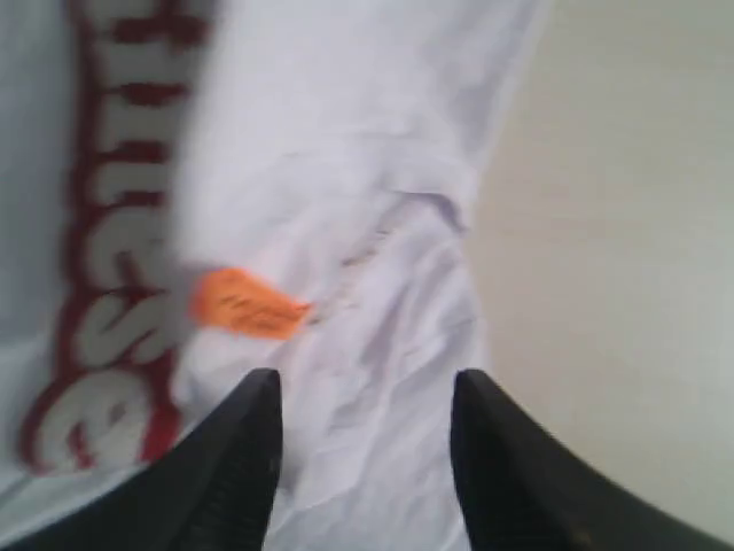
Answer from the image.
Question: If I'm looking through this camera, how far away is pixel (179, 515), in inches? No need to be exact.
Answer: Pixel (179, 515) sits about 3 inches away.

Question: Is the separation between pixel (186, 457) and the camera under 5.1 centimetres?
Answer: no

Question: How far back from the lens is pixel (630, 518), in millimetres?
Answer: Roughly 68 millimetres from the viewpoint.

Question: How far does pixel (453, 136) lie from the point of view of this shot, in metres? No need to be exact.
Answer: That's 0.26 metres.

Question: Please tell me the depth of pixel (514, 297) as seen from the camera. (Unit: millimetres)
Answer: It's roughly 267 millimetres from the lens.

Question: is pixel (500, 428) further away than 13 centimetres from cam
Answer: no

